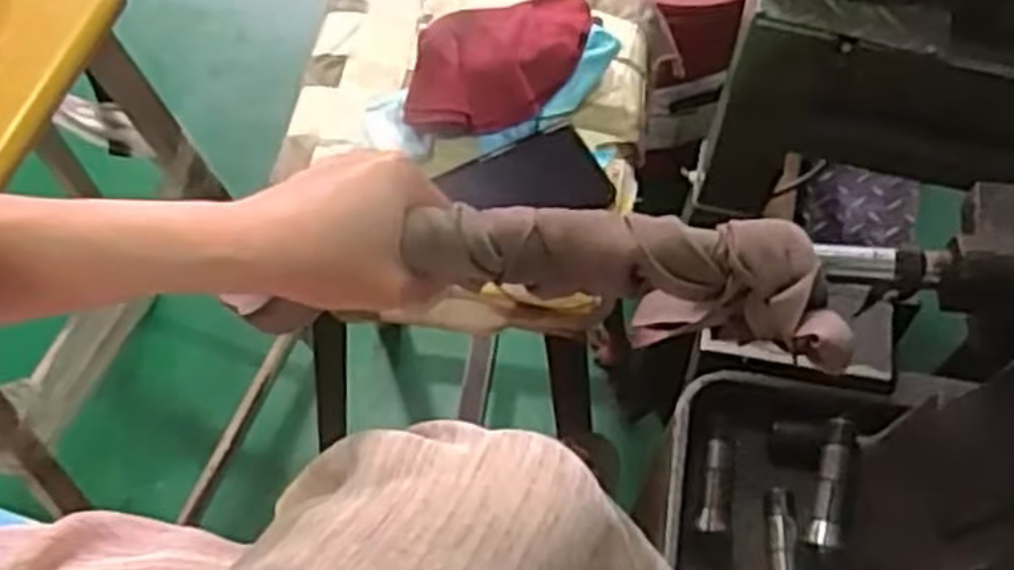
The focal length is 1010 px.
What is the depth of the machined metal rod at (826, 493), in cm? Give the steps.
Opposite edges: (847, 418), (820, 551)
Actual size ~ 7.8 cm
Size in the image = sqrt((847 - 820)**2 + (551 - 418)**2) = 136 px
Depth = focal length * actual size / size in the image = 1010 * 7.8 / 136 = 57.9 cm
